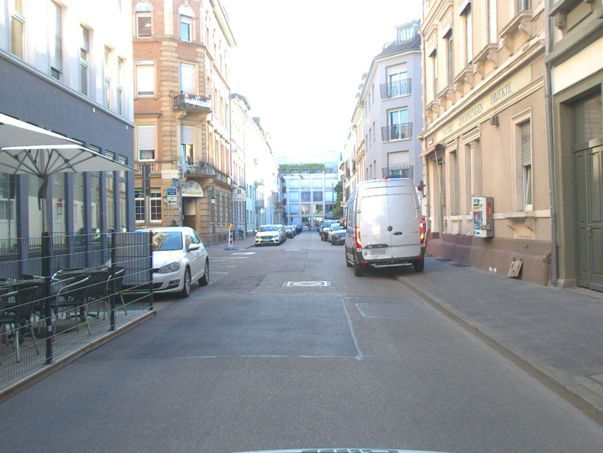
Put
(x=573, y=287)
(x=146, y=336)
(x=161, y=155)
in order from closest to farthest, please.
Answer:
(x=146, y=336) < (x=573, y=287) < (x=161, y=155)

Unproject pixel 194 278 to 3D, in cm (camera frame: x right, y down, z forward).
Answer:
(-238, 109, 1358)

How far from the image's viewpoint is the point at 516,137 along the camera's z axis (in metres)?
14.3

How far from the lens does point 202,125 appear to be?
132 ft

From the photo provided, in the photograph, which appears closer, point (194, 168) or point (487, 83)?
point (487, 83)

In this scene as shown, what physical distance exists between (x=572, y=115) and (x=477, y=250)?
6.59 meters

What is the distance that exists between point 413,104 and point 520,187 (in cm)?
2512

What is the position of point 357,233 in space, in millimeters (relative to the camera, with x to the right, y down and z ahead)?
(1584, 200, 17091)

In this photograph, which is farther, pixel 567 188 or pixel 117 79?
pixel 117 79

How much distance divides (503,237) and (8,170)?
37.0ft

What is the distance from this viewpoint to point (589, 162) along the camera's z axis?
10.8 m

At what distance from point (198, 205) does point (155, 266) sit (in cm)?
3031

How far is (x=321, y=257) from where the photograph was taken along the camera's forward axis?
25826 millimetres

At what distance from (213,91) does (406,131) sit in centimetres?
1417

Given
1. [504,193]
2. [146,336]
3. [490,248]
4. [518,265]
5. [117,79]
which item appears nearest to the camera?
[146,336]

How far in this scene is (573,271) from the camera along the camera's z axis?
443 inches

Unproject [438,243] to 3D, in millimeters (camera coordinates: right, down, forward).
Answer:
(5212, 603, 23028)

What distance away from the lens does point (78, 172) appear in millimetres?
10009

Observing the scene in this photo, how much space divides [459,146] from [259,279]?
7.98m

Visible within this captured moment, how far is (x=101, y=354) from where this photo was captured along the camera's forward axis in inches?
285

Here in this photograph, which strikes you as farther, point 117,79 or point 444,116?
point 117,79

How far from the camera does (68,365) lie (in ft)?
21.9

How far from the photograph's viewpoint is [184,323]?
9.43 meters
